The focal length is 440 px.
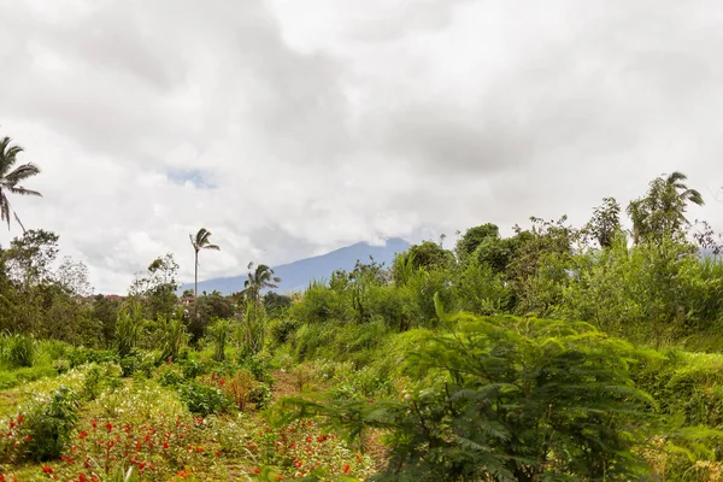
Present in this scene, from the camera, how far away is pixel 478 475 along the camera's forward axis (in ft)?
5.16

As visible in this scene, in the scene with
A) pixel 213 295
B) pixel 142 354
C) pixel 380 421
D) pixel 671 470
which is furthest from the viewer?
pixel 213 295

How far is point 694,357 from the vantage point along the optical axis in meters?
5.32

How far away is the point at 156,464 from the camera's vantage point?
4.44 meters

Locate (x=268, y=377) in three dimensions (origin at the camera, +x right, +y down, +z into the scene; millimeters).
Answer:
(-2206, 3231, 10359)

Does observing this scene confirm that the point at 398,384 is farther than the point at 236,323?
No

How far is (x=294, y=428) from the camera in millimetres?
6039

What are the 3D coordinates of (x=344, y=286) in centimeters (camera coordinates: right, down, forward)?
(-68, 176, 1712)

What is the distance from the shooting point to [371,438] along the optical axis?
20.1 ft

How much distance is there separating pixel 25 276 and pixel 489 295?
18.9 metres

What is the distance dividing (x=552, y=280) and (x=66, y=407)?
8375 millimetres

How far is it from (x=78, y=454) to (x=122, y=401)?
200 cm

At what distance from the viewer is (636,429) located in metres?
1.63

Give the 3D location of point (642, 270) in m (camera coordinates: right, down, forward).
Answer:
(4.15, 0.44, 6.46)

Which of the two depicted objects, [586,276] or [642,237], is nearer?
[586,276]

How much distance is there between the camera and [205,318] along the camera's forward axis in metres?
27.9

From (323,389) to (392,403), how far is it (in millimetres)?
8586

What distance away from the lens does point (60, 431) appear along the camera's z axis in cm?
448

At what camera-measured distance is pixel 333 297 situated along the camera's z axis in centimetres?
1698

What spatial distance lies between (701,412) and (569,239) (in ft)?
25.9

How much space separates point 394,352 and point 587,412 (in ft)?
29.6

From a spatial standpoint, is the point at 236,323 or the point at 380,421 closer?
the point at 380,421

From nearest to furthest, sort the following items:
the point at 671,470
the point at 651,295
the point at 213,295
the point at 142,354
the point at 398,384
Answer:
1. the point at 671,470
2. the point at 651,295
3. the point at 398,384
4. the point at 142,354
5. the point at 213,295
